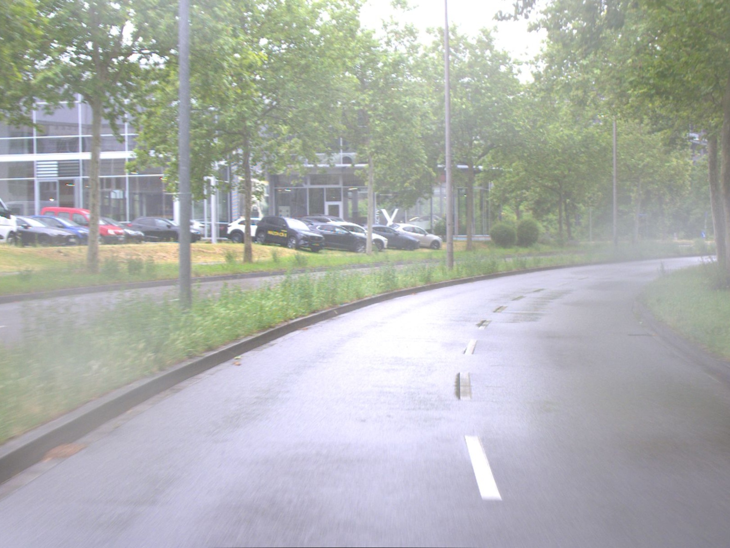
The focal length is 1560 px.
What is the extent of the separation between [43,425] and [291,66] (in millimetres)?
48413

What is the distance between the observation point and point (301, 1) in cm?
5731

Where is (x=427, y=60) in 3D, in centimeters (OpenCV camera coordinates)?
(298, -1009, 7440)

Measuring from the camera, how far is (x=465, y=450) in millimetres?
11793

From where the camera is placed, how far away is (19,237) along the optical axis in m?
64.8

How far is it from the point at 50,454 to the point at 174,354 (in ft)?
18.6

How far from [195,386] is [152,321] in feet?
3.79

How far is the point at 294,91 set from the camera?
6466cm

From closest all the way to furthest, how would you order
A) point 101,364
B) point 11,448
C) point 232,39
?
point 11,448, point 101,364, point 232,39

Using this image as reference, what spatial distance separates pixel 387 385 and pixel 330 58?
43752 mm

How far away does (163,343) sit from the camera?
53.3 ft

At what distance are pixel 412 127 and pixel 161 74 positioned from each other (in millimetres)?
26420

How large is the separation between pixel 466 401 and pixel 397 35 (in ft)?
202

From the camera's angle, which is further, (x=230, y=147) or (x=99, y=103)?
(x=230, y=147)

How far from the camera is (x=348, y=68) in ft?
206

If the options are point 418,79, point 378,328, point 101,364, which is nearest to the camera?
point 101,364

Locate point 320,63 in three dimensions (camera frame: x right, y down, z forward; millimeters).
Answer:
(-1653, -7795, 58251)

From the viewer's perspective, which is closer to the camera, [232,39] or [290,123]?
[232,39]

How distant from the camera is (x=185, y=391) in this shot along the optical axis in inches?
633

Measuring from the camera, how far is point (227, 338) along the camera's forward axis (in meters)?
19.5

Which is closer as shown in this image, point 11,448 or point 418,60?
point 11,448

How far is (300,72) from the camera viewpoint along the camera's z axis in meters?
58.2

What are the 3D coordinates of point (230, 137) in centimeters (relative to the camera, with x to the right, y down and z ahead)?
(-531, -536, 6181)
